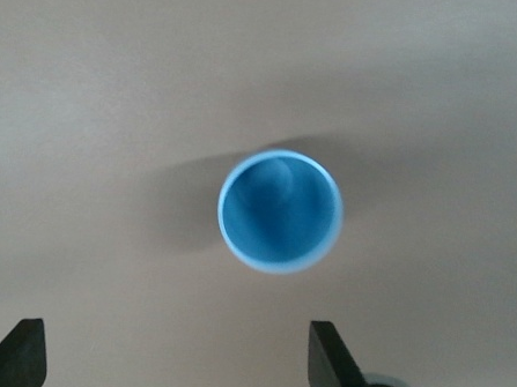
Input: In the camera's picture, would you move the gripper up or down to point at the blue cup seen at [280, 210]?
Output: up
Input: Should the end effector go left or right so it's aligned with the blue cup seen at [280, 210]?
Output: right
Input: find the forward offset of the blue cup seen at [280, 210] from the fingertips along the approach axis
Give it in inches. Just the number.
Output: 8.6
